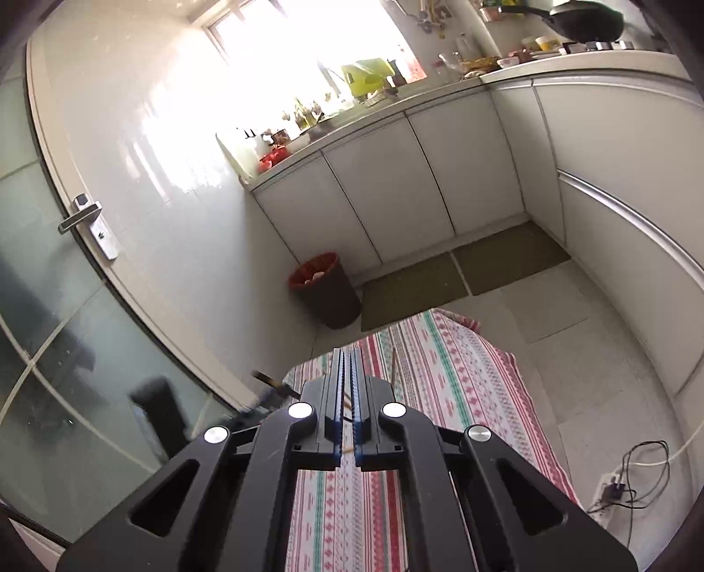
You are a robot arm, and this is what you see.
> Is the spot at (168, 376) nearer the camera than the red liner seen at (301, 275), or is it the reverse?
spot at (168, 376)
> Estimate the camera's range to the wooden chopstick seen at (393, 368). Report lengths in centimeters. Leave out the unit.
61.9
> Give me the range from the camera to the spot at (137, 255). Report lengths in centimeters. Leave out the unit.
57.8
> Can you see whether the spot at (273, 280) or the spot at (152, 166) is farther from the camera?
spot at (273, 280)
